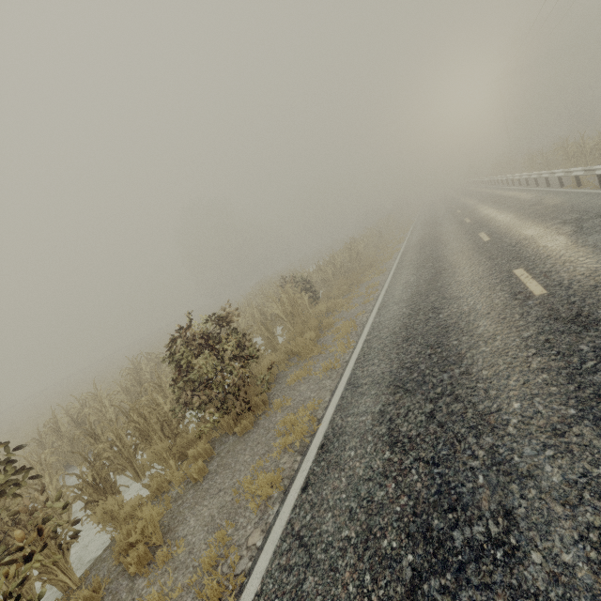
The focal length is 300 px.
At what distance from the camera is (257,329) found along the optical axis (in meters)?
10.8

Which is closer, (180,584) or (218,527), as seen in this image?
(180,584)

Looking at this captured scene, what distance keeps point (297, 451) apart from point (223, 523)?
1358mm

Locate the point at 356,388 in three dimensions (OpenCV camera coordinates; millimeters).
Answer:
(1004, 1578, 5402)

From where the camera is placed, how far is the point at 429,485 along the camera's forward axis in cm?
295

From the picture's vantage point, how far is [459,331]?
5.45 meters

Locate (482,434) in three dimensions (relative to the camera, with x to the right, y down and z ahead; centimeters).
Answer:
(193, 142, 319)

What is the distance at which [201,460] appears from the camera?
18.0 feet

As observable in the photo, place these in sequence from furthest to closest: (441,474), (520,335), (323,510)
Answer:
(520,335) → (323,510) → (441,474)

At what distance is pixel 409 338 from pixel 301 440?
2.96 metres

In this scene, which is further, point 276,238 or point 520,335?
point 276,238

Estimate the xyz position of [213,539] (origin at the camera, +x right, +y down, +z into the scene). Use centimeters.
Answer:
(-112, 307, 386)

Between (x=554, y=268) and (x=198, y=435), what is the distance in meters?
8.04

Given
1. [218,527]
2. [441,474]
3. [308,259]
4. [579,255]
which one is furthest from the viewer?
[308,259]

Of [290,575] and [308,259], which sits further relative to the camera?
[308,259]

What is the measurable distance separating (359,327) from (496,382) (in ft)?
16.7

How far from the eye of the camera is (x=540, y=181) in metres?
19.0

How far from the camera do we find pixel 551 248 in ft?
23.3

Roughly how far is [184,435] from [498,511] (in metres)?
6.15

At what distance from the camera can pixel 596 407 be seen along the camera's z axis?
287cm
